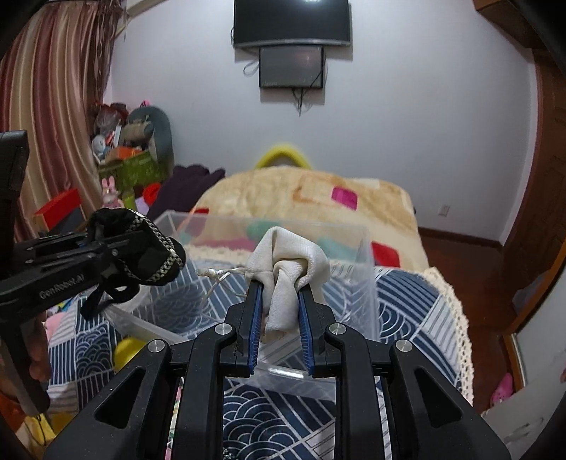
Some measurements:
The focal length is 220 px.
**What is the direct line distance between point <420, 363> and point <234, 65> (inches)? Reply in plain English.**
Estimated: 63 inches.

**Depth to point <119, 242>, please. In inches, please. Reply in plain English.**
Close to 5 inches.

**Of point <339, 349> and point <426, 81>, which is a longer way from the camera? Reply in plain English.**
Point <426, 81>, I'd say.

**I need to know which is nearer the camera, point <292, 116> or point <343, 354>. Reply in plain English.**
Looks like point <343, 354>.

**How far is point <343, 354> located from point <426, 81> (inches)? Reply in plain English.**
My estimate is 63 inches.

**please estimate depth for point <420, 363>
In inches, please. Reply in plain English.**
I'd say 2 inches.

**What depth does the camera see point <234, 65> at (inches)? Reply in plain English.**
The camera is 43 inches from point <234, 65>.

